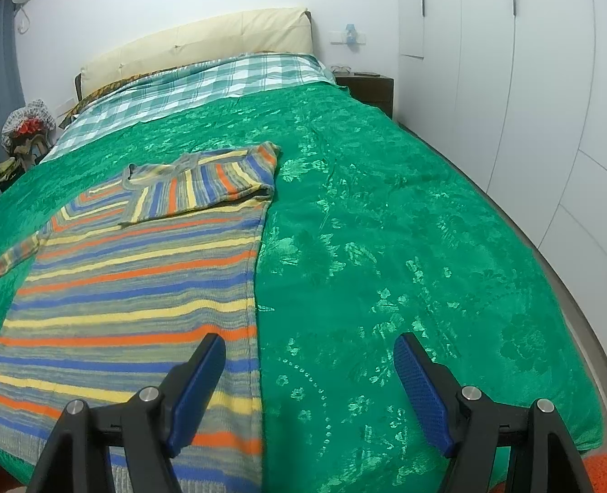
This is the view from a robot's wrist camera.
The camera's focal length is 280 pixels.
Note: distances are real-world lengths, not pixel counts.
- Between the spot at 231,184 and the spot at 270,58, what's the distance?
- 54.7 in
- How far back from the lens is the spot at 320,247?
- 10.1 in
- Taking the spot at 168,121 as the closer one, how much farther is the spot at 270,58?
- 18.3 in
- how far the spot at 168,121 from the spot at 389,388
- 41.2 in
- What's the range from the camera to the spot at 231,184?
- 14.0 in
- What is the distance between the spot at 70,224 and the spot at 320,247, measured point to point?
- 17.3 in
- Quick one: depth of the spot at 389,388?
- 5.9 in
- The spot at 131,176 or the spot at 70,224, which one's closer?
- The spot at 70,224
